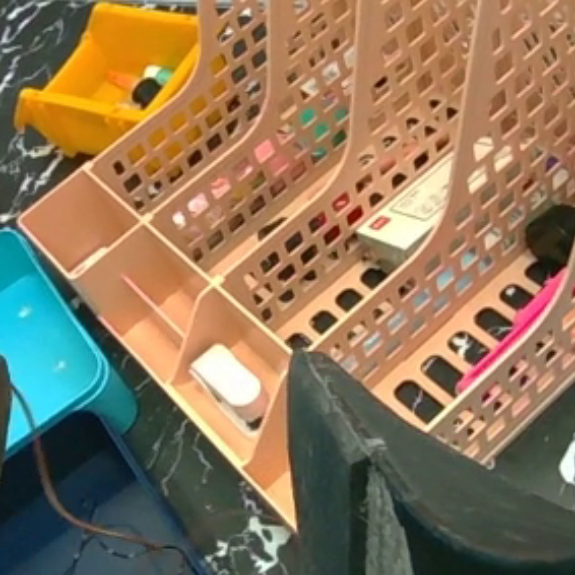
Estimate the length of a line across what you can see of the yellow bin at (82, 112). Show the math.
Real size ≈ 14.6 cm
Opposite edges: (56, 143), (165, 12)
Apparent size = √((165 - 56)² + (143 - 12)²) = 170 px
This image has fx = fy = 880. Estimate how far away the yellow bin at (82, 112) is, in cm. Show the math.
Depth = focal length × real size / apparent size = 880 × 14.6 / 170 = 75.6 cm
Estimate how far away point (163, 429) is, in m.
0.594
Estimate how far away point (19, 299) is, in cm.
70.4
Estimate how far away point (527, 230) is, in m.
0.558
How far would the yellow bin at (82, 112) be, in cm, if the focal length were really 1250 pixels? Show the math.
Depth = focal length × real size / apparent size = 1250 × 14.6 / 170 = 107.4 cm
